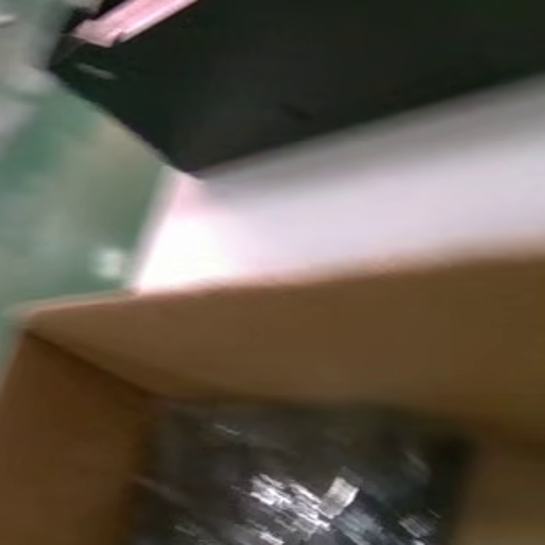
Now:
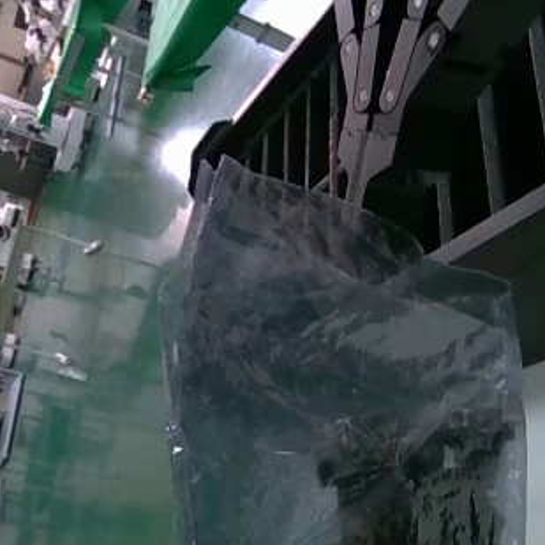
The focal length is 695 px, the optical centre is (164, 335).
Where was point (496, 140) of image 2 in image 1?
out of view
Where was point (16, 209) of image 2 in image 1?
out of view
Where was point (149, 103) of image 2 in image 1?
out of view
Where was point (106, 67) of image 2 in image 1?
out of view
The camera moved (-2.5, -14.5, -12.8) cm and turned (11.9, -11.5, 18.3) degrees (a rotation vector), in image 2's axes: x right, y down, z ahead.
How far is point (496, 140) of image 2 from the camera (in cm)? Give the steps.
Match in image 1: out of view, so can't triangulate
Depth: about 43.5 cm
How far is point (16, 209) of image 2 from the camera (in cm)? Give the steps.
Match in image 1: out of view, so can't triangulate
Depth: about 485.6 cm
